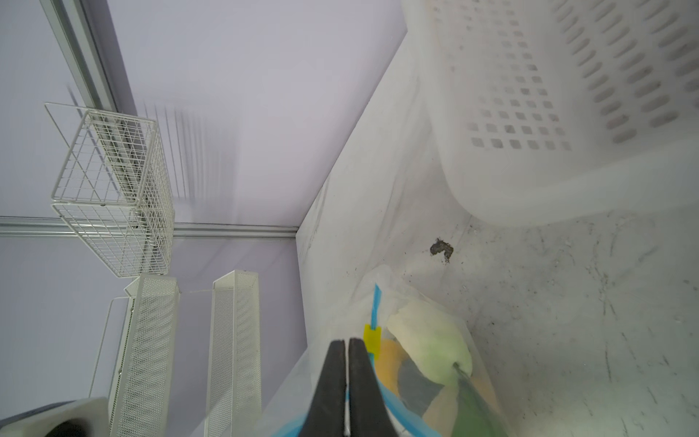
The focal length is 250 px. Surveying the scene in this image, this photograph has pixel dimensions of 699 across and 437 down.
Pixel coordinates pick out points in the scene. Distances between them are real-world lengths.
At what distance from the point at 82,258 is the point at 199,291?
27.5 cm

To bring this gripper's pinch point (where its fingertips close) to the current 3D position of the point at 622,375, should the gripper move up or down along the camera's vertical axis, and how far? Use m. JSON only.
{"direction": "down", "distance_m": 0.043}

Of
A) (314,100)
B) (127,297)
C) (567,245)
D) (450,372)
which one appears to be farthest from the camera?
(127,297)

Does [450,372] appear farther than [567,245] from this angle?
Yes

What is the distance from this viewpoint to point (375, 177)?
1.311ft

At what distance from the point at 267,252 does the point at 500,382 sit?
0.682 meters

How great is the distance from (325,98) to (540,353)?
16.97 inches

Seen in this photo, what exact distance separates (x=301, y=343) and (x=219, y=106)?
1.931 feet

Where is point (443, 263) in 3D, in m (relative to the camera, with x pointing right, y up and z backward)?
(0.109, -0.054, -0.271)

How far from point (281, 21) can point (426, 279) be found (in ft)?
1.211

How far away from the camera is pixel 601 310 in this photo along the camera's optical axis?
15.7 centimetres

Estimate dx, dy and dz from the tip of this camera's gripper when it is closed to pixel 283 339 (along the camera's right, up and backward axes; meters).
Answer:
(-0.171, -0.282, -0.583)

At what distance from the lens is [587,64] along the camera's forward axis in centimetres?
16.5

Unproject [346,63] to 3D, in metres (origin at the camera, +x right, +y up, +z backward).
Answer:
(0.002, 0.225, -0.397)

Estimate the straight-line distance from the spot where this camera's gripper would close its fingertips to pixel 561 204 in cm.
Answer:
9.9

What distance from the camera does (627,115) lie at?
14.8 centimetres

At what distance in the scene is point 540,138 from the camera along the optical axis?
149mm

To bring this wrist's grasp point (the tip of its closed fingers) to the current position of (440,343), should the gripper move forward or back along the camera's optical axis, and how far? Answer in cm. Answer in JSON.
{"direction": "forward", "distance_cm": 10.9}

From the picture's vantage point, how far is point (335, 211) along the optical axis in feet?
1.742

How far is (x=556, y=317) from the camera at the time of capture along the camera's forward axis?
178mm

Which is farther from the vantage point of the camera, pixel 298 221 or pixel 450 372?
pixel 298 221

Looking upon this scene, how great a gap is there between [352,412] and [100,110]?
49.4 cm

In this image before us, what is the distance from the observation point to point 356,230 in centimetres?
44.6

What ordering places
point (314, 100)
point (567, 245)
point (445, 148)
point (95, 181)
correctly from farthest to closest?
point (95, 181) > point (314, 100) > point (567, 245) > point (445, 148)

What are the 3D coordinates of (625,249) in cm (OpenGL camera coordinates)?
(17.2, -2.2, -14.9)

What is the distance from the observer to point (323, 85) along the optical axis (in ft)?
1.382

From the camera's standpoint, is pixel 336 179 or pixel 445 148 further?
pixel 336 179
